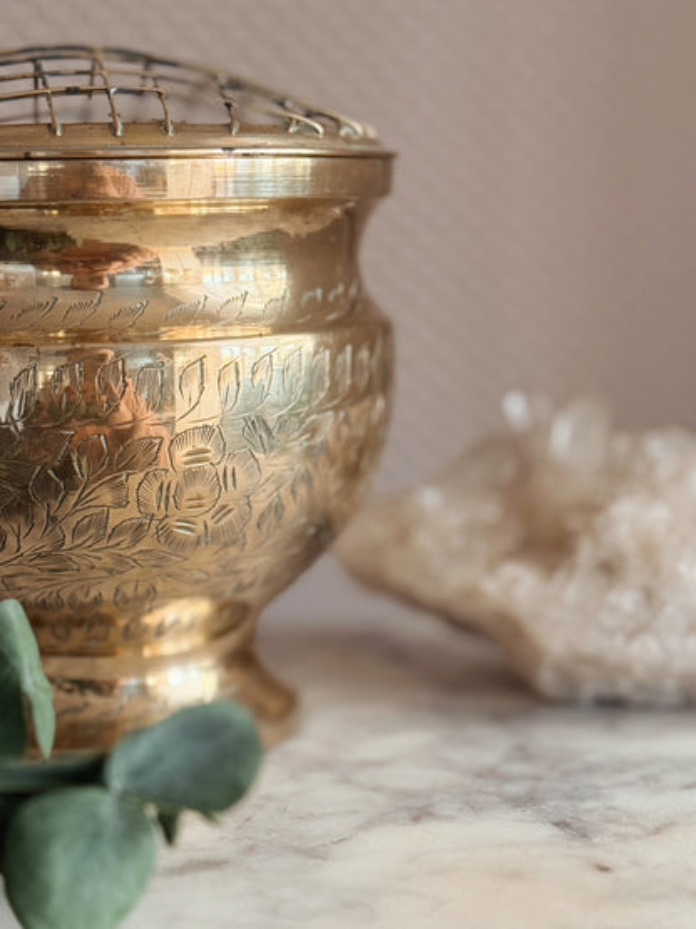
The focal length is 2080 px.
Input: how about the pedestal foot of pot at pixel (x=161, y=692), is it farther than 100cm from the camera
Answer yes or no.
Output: No
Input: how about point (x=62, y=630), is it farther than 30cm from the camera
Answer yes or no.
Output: Yes
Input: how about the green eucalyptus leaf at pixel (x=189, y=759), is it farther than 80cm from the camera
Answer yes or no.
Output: No
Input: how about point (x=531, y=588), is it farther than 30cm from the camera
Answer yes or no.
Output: Yes
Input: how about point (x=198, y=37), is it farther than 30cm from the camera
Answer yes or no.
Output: Yes
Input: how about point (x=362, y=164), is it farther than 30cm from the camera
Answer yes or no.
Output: Yes
